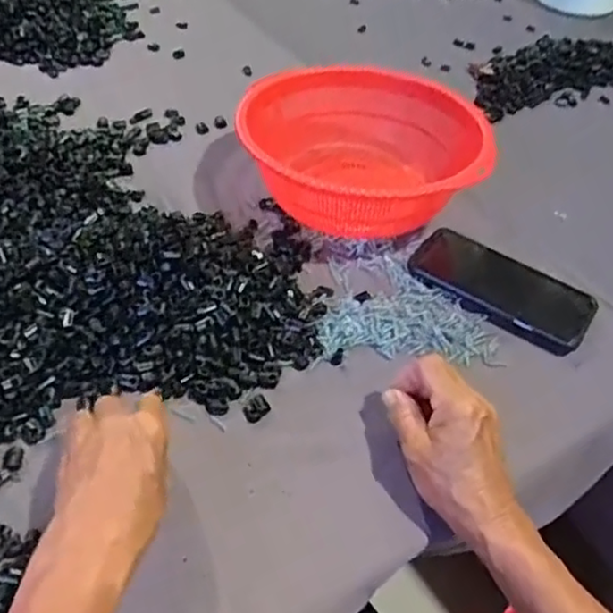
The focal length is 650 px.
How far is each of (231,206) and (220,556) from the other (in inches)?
13.79

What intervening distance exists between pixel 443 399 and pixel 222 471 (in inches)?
6.21

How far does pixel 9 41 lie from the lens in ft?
2.662

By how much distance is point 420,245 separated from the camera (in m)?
0.629

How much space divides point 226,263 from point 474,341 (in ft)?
0.723

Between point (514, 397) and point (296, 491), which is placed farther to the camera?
point (514, 397)

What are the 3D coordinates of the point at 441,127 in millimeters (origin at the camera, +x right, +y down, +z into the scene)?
(138, -183, 667)

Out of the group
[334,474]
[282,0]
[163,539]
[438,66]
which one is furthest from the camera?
[282,0]

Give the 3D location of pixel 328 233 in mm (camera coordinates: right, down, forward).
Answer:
(21, -70, 626)

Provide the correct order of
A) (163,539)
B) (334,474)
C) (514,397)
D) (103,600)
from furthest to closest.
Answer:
(514,397)
(334,474)
(163,539)
(103,600)

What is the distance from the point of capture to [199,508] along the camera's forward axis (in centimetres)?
42.6

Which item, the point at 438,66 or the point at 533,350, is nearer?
the point at 533,350

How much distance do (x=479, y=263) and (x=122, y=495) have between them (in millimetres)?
400

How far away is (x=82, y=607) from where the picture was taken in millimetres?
305

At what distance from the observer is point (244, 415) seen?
1.582 feet

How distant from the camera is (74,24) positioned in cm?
85.3

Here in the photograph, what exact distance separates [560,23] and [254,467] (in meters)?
0.959

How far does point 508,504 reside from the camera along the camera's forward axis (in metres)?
0.411

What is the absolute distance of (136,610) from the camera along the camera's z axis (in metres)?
0.393

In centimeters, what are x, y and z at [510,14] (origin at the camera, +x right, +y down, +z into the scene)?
(33.8, -48.3, 108.1)

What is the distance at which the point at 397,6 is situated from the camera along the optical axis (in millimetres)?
1088

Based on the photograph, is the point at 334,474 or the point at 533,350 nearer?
the point at 334,474

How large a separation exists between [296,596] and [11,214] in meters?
0.397
